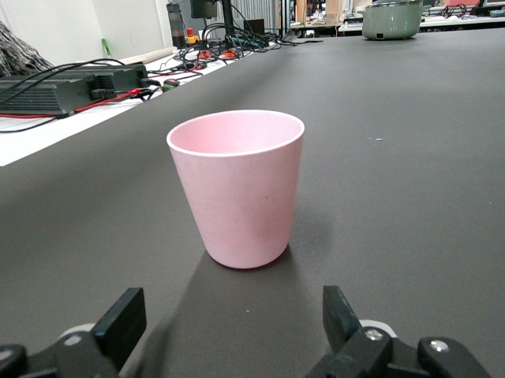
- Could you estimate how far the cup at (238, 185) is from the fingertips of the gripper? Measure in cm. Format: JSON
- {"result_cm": 6.7}
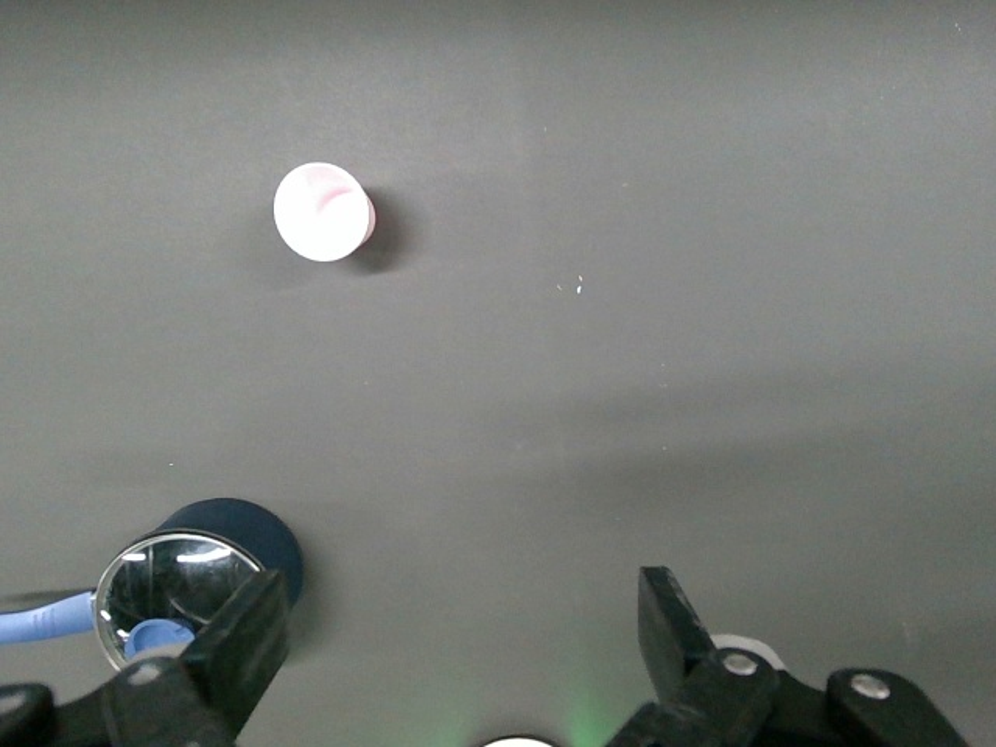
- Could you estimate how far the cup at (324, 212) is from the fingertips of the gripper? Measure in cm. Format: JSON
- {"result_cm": 42.0}
